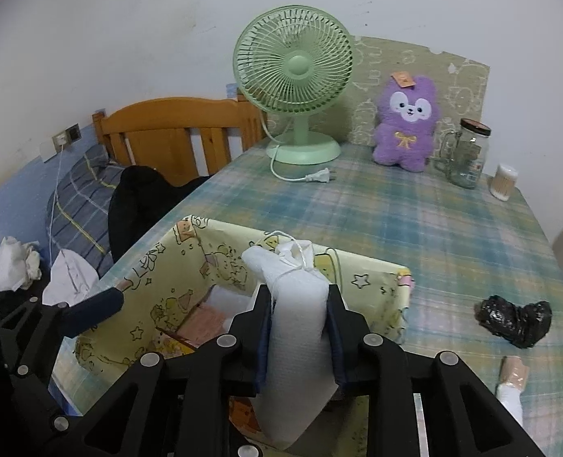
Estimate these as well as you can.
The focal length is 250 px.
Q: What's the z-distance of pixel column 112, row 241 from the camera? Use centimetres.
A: 66.9
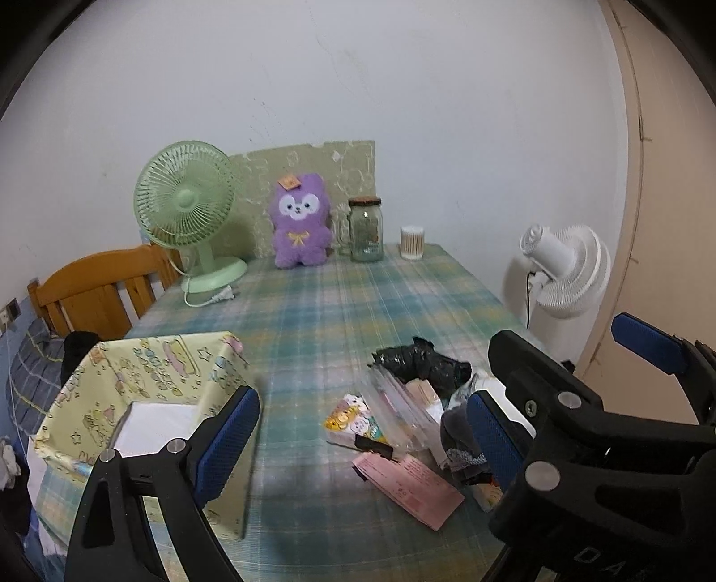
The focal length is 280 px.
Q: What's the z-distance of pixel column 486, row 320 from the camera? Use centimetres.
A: 39.1
